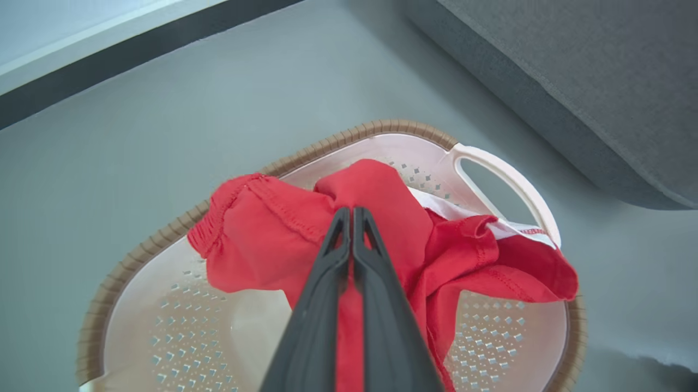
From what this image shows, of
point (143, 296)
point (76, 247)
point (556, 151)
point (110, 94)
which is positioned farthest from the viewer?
point (556, 151)

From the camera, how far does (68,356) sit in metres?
0.252

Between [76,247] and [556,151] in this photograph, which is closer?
[76,247]

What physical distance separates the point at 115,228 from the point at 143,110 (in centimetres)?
17.0

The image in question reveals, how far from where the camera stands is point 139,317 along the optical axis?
0.565 feet

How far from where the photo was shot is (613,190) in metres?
0.328

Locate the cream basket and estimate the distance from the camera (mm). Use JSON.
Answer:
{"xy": [125, 273], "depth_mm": 158}

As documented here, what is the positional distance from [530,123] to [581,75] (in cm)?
9.7

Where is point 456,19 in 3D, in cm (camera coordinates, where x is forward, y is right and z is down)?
(34.4, 14.1, -25.3)

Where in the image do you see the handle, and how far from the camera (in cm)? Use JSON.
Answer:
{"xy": [507, 177], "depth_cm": 19.8}

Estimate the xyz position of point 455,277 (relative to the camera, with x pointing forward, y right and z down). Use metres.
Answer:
(0.202, 0.080, 0.053)

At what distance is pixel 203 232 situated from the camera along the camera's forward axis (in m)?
0.144

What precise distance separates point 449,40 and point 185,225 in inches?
16.38

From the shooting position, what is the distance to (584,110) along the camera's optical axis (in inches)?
11.45

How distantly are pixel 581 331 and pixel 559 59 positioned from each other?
0.920 feet

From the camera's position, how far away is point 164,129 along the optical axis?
0.351m

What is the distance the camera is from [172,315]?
0.665ft

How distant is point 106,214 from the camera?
30.5cm

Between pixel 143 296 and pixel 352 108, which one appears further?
pixel 352 108
